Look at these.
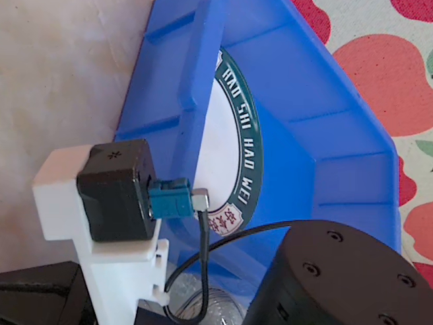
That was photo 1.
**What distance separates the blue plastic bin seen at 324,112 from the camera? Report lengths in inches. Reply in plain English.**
I'd estimate 22.1 in.

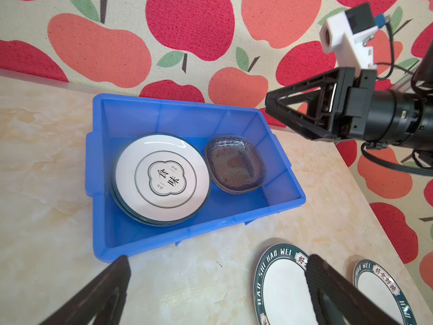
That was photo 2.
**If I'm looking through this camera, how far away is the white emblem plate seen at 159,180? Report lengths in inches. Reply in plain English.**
Roughly 13.5 in from the viewpoint.

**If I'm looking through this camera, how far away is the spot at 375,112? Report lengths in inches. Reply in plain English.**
Looks like 7.6 in.

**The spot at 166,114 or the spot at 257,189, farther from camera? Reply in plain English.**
The farther one is the spot at 257,189.

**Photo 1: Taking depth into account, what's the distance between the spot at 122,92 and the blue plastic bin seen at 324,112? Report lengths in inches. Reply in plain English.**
Close to 10.6 in.

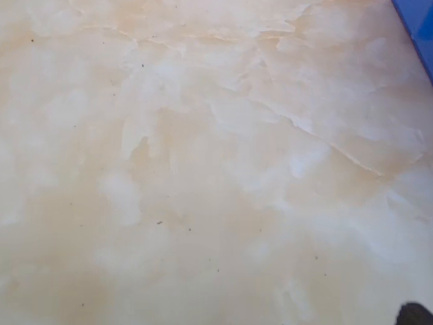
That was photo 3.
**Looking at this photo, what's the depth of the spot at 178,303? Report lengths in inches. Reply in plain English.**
I'd say 6.7 in.

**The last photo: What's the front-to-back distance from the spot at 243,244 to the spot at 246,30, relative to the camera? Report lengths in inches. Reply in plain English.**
Close to 2.7 in.

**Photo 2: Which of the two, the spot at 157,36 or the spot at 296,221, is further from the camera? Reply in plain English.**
It would be the spot at 296,221.

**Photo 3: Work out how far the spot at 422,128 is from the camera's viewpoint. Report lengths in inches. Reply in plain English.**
I'd say 8.9 in.

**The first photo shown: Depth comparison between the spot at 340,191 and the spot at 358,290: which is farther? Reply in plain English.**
I think the spot at 340,191.

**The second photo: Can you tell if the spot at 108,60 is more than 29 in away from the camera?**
no

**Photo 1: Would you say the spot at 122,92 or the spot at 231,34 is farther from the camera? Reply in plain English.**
The spot at 231,34 lies farther out.

